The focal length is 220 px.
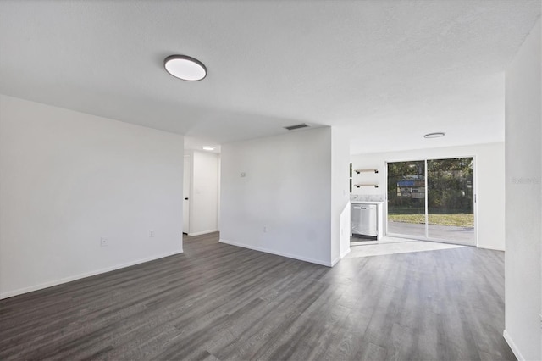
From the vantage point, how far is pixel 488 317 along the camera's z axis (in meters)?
2.25

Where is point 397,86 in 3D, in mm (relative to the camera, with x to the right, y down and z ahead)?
(1290, -962, 2211)

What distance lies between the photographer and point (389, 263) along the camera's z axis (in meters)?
3.87

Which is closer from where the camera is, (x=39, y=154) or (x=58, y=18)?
(x=58, y=18)

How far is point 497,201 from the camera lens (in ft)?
16.0

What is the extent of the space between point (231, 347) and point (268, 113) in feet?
8.94

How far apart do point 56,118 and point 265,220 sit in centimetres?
366

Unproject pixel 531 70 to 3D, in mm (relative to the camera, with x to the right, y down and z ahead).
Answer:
(1803, -759, 1502)

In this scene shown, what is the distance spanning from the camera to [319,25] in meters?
1.41

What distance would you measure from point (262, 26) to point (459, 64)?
170 cm

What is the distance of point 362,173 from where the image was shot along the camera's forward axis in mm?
6633

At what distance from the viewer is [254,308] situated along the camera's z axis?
2404 mm

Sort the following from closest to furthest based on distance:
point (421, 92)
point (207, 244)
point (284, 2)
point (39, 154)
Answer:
point (284, 2), point (421, 92), point (39, 154), point (207, 244)

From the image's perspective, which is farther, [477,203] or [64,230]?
[477,203]

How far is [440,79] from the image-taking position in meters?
2.06

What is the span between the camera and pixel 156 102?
2.72 m

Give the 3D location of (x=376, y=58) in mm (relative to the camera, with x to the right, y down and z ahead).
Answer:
(853, -983, 1755)

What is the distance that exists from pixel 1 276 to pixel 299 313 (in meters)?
3.49

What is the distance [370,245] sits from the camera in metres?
5.11

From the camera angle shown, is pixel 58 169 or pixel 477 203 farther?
pixel 477 203

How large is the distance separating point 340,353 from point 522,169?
78.2 inches

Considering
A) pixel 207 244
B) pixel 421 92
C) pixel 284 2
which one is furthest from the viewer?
pixel 207 244

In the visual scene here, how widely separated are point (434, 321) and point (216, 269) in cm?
288
